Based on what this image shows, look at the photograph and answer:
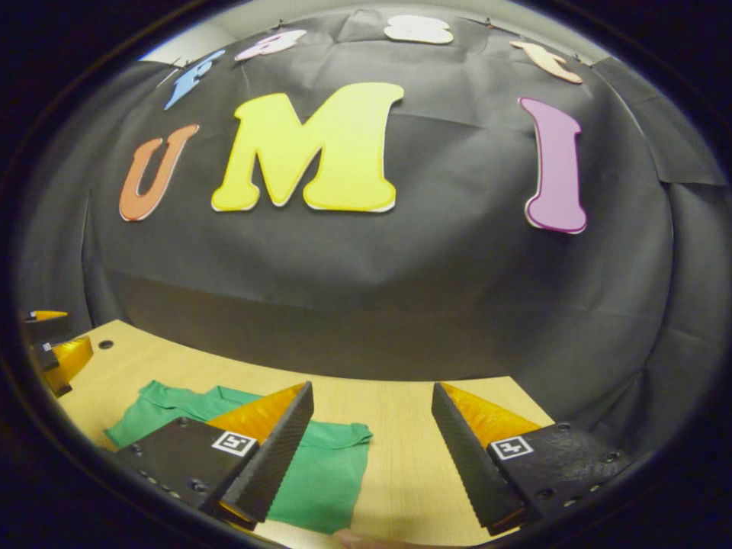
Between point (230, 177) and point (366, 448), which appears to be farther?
point (230, 177)

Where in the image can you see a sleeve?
[150,415]

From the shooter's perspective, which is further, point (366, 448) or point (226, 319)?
point (226, 319)

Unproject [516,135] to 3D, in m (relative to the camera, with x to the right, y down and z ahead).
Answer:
(0.263, -0.287, 0.306)

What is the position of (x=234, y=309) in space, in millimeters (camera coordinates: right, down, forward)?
(-247, 73, 409)

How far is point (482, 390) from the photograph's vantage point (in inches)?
16.06

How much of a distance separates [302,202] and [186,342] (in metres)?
0.458

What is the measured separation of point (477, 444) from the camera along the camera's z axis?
0.212 feet

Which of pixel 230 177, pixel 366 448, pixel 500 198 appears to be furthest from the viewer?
pixel 230 177

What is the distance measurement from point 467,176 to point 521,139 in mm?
154

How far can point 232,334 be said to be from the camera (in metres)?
0.426

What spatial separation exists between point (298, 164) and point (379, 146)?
141 millimetres

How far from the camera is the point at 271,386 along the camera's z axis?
396 millimetres

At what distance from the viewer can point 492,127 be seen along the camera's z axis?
12.54 inches

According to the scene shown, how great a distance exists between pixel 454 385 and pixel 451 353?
97 millimetres

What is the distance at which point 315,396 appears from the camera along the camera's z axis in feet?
1.271

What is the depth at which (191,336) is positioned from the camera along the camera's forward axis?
438mm

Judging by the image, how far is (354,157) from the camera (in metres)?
0.361
